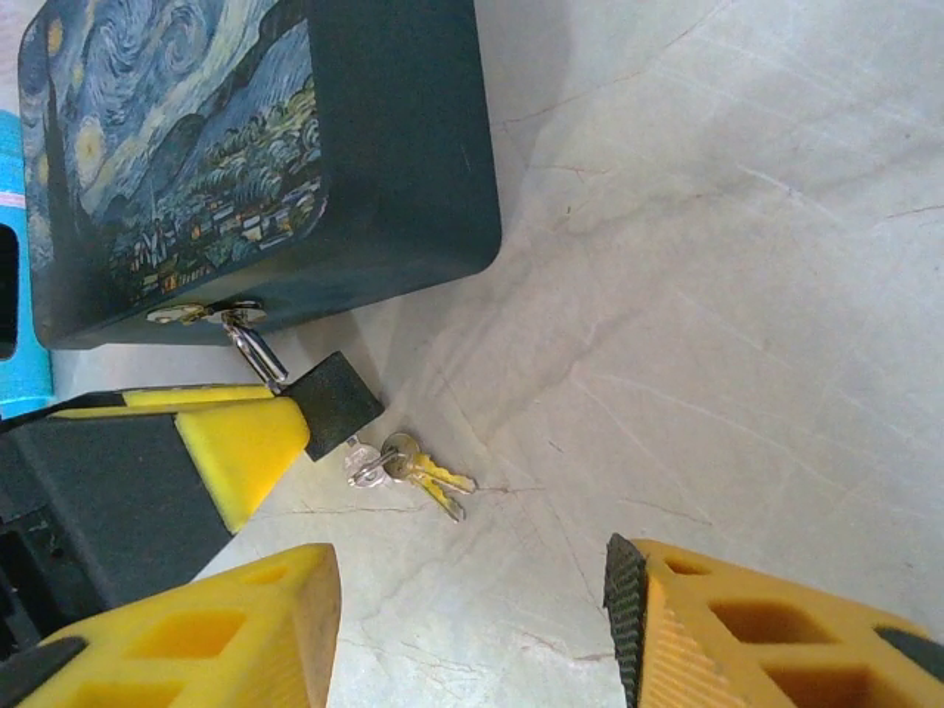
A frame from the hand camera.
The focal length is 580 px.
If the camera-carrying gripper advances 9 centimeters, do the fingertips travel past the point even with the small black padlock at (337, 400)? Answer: Nope.
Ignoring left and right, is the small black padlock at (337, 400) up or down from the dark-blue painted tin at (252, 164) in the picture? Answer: Down.
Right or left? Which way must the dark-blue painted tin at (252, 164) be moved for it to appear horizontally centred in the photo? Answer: Right.
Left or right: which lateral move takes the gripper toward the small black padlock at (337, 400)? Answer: Left.
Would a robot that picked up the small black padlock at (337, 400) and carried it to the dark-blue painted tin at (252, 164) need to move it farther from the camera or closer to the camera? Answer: Closer.
